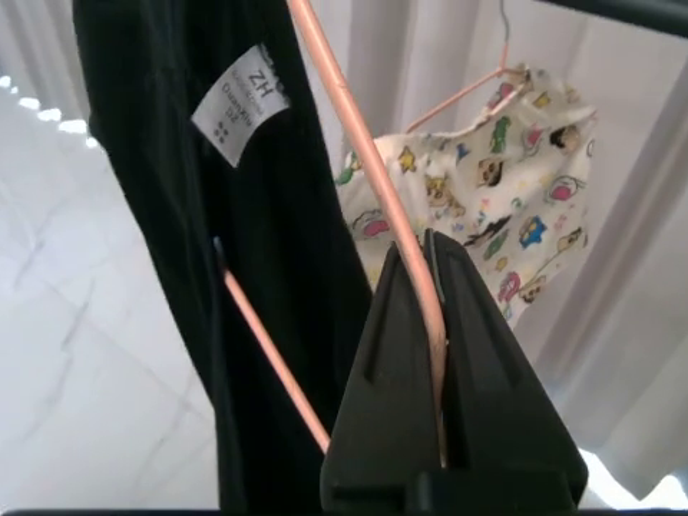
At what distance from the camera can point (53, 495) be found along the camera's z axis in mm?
1131

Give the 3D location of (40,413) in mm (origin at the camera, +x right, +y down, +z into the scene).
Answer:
(-780, 403, 1261)

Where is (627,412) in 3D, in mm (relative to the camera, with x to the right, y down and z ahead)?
(641, 350, 994)

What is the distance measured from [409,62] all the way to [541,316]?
642 millimetres

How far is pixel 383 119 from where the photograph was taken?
1140 millimetres

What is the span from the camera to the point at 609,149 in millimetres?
778

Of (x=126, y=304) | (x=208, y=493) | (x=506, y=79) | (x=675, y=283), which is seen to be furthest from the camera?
(x=126, y=304)

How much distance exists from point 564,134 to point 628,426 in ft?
2.81

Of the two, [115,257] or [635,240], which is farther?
[115,257]

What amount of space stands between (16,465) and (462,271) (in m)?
1.43

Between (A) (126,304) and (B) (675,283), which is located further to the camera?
(A) (126,304)

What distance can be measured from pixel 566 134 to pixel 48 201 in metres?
1.92

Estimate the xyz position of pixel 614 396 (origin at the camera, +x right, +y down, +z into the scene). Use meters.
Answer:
(0.611, 0.314, 0.997)

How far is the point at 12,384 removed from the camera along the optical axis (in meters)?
1.32

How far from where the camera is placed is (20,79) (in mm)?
2276

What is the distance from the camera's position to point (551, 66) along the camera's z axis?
0.79m

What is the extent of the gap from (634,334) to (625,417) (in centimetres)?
23.8

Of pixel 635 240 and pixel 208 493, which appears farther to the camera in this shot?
pixel 208 493

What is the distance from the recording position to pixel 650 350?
892mm

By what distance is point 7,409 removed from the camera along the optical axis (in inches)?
50.11

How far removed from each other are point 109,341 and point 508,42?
51.36 inches

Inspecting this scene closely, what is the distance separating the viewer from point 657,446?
97.0 centimetres

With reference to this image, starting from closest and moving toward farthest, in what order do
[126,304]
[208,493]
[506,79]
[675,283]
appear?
[506,79] → [675,283] → [208,493] → [126,304]
